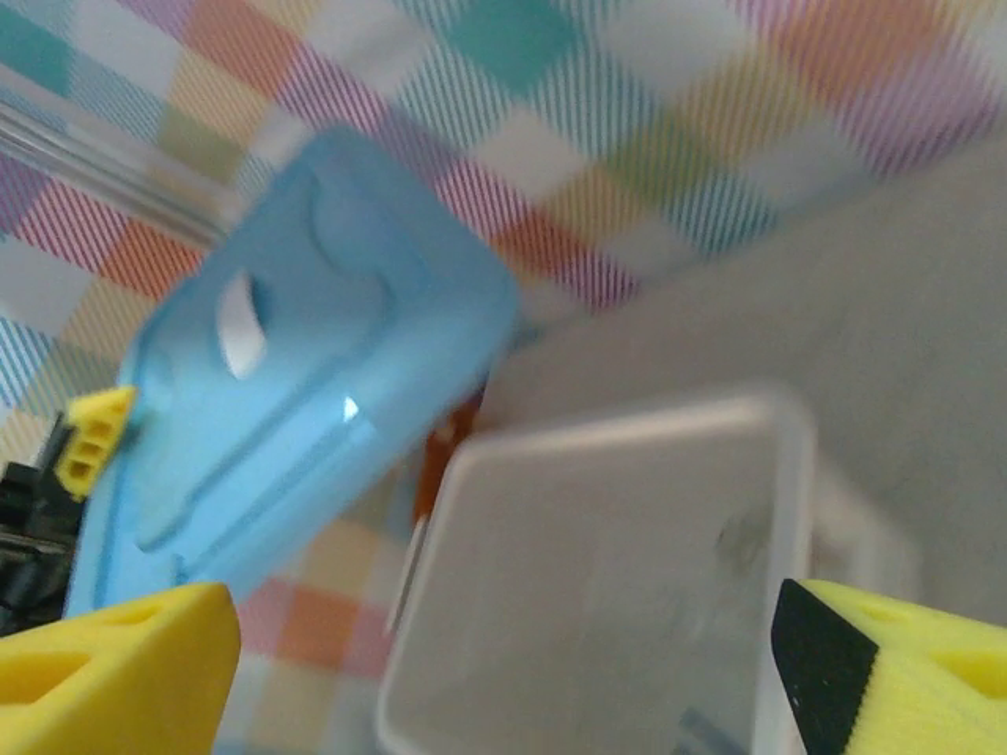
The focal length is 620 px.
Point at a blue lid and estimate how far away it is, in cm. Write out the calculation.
Position in the image: (351, 310)
Endpoints: (67, 612), (445, 209)
Size in the image = √((445 − 67)² + (612 − 209)²) = 553 px
Real size ≈ 24.6 cm
Distance from the camera = focal length × real size / size in the image = 620 × 24.6 / 553 = 27.6 cm
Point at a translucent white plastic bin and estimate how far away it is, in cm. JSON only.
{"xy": [606, 559], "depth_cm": 56.7}
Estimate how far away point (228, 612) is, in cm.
9.2
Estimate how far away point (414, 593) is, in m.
0.491
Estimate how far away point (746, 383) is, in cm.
53.3
